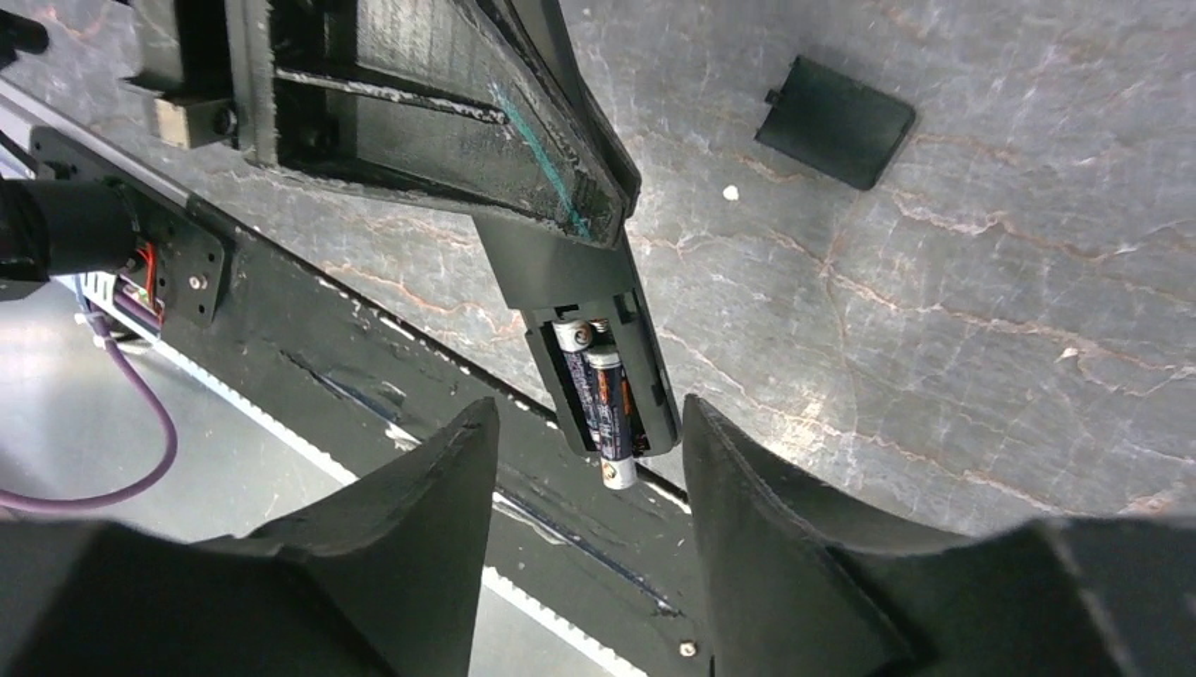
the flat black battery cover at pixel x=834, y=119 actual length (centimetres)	6.1
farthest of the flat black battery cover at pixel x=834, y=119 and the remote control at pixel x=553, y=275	flat black battery cover
